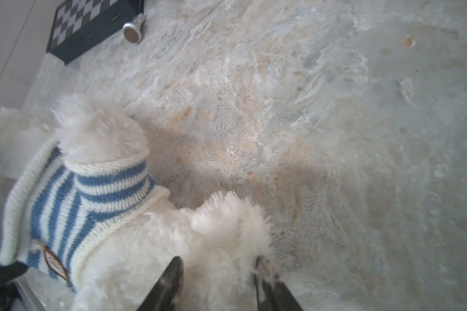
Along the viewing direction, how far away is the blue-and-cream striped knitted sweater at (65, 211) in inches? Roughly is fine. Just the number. 5
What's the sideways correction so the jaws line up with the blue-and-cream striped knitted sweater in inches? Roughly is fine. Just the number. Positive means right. -4
